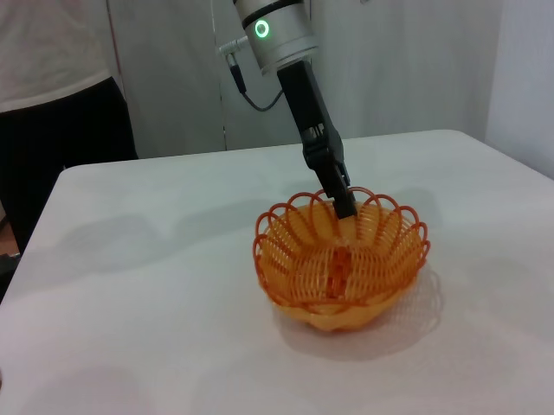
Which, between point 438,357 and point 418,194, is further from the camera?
point 418,194

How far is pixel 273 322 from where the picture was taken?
40.9 cm

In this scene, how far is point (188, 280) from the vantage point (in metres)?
0.464

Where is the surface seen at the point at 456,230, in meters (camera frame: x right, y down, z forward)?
(0.178, 0.022, 0.540)

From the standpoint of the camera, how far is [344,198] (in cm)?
44.5

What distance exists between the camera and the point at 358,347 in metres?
0.382

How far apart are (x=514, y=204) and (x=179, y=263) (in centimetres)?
37.5

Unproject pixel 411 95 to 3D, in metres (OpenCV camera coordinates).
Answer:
(0.280, -0.247, 1.146)

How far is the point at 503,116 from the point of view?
0.750m

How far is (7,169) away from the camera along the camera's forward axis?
1.128m

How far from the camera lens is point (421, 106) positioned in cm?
111.4

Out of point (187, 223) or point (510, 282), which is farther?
point (187, 223)

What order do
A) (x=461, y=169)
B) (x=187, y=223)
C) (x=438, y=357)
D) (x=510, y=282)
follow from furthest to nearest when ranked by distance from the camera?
(x=461, y=169) → (x=187, y=223) → (x=510, y=282) → (x=438, y=357)

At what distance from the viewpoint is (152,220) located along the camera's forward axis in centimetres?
56.8

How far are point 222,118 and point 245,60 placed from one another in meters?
0.205

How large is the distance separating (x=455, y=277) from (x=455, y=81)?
61.5cm

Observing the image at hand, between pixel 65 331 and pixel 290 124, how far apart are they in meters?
1.506

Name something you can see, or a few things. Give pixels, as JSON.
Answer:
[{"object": "basket", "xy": [342, 269]}]
